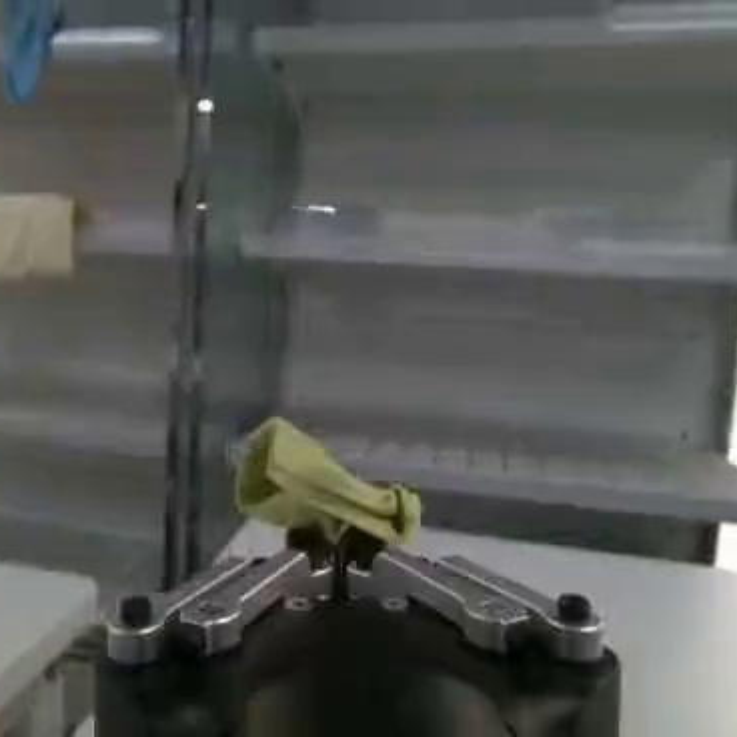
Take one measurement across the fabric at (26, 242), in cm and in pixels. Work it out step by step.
True span ≈ 14.9 cm
Edges: (26, 195), (26, 277)
Span in pixels = 277 - 195 = 82 px
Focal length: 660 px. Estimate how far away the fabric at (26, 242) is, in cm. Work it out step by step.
Depth = focal length × true span / span in pixels = 660 × 14.9 / 82 = 119.9 cm
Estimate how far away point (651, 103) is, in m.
1.29
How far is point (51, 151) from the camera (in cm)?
157.7
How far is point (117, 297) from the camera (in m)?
1.57
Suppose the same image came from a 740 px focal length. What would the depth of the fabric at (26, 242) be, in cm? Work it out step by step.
Depth = focal length × true span / span in pixels = 740 × 14.9 / 82 = 134.5 cm
